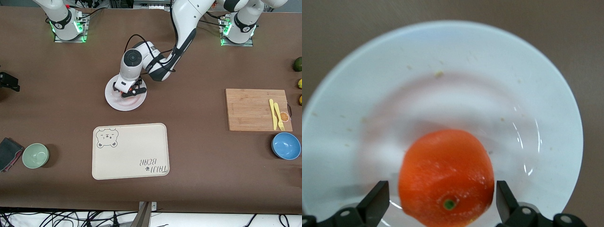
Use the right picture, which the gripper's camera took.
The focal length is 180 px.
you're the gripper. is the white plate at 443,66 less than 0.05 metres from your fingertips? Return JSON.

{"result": false}

